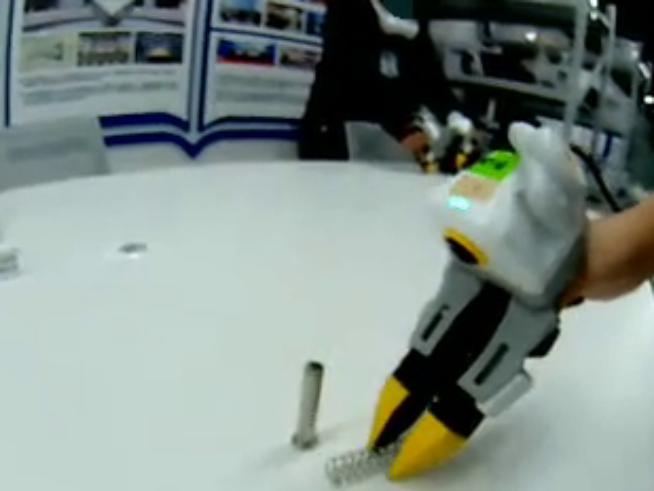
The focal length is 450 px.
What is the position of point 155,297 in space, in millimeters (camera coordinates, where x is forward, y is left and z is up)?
(424, 171, -48)

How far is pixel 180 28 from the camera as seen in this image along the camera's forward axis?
6.824 feet

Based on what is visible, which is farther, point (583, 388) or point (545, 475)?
point (583, 388)

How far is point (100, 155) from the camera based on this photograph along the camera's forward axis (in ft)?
3.664

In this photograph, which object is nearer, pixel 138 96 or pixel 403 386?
pixel 403 386

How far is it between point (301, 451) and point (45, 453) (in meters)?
0.162

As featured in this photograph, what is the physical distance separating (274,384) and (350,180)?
0.904m

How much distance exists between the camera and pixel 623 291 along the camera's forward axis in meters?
0.232

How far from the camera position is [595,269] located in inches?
8.73

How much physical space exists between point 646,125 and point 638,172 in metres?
0.476

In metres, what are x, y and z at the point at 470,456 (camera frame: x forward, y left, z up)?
(0.262, -0.098, -0.135)

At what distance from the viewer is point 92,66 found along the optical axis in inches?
73.06

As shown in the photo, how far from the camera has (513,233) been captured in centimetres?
19.4

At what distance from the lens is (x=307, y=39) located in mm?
2599

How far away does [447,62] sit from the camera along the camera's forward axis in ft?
8.478

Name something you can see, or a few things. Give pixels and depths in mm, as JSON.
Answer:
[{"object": "pin", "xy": [305, 403], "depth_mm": 246}, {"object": "spring", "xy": [354, 468], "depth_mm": 238}]

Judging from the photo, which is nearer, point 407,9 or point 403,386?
point 403,386
